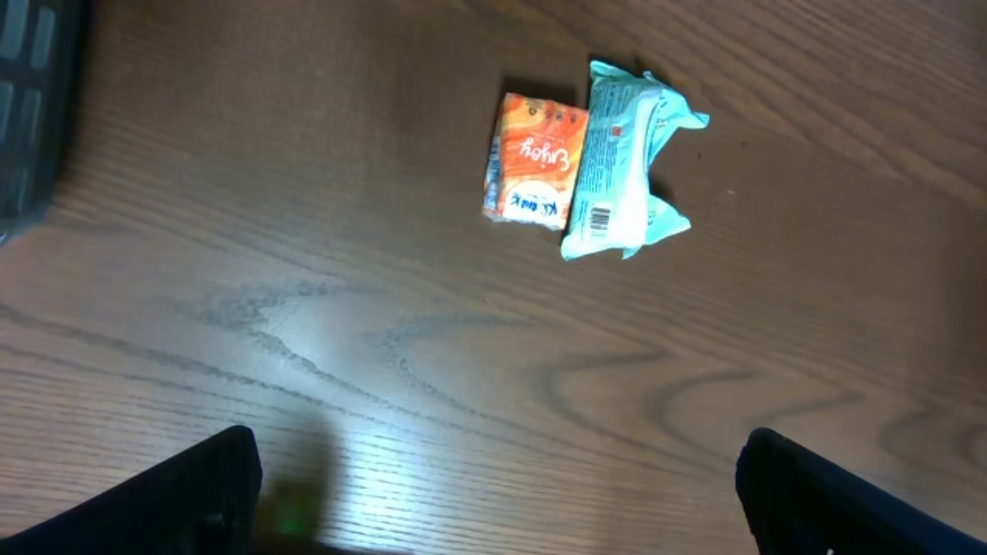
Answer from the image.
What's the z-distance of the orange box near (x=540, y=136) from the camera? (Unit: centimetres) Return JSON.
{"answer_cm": 29.7}

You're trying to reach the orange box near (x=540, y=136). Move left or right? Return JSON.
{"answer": "right"}

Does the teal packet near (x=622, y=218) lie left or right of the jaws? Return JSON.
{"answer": "right"}

